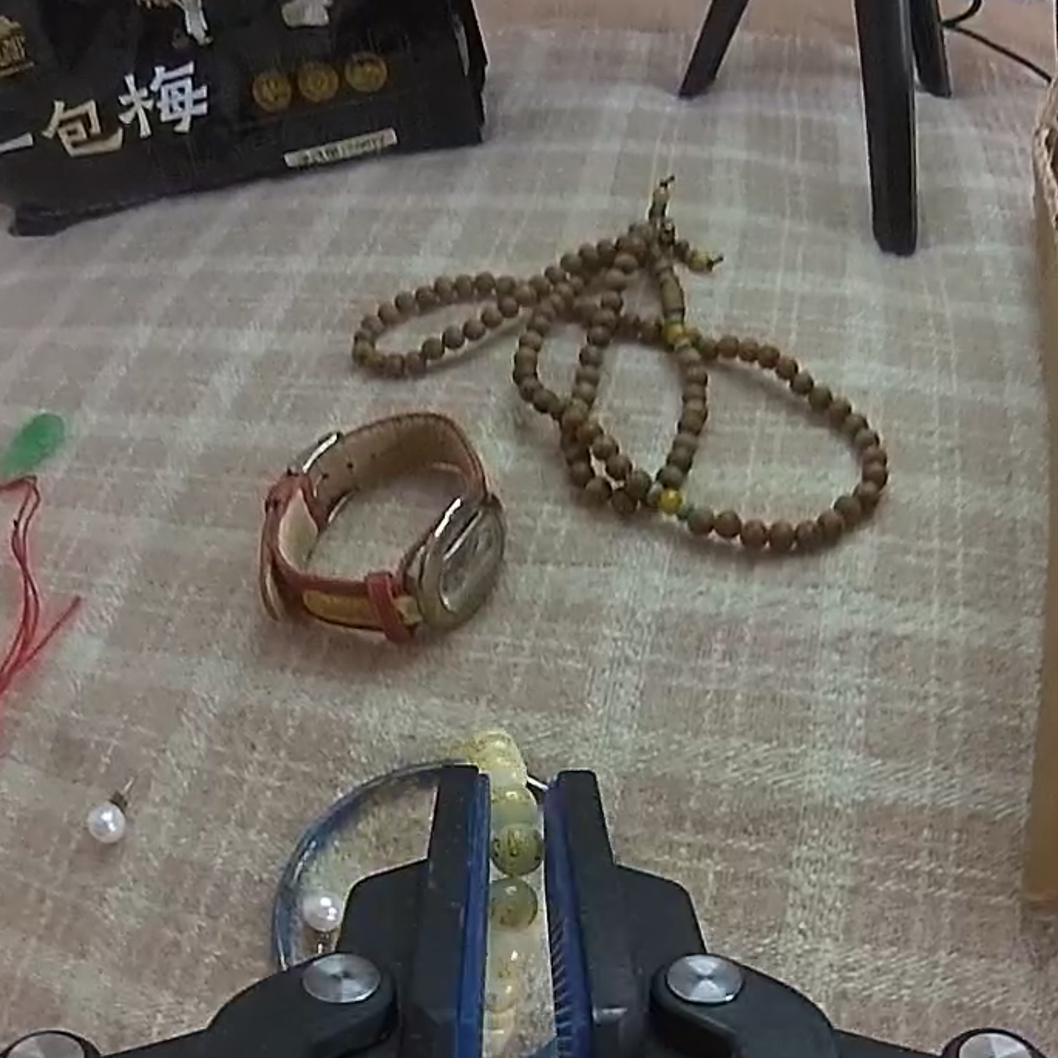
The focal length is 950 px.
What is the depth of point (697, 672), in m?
0.204
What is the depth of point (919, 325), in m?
0.263
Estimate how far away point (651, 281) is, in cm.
29.0
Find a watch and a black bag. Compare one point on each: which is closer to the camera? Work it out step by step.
Watch: pixel (444, 575), depth ≈ 21.2 cm
Black bag: pixel (263, 3), depth ≈ 32.0 cm
Depths: 21.2 < 32.0
Closer: watch
